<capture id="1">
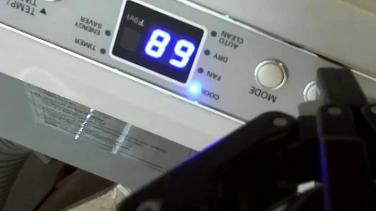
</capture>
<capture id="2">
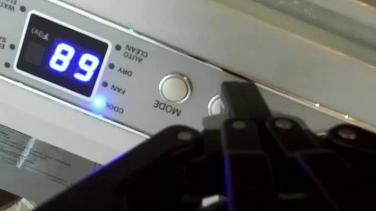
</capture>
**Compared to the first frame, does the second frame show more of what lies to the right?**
yes

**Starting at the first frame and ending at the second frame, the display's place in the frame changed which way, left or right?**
left

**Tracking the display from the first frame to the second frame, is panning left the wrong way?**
no

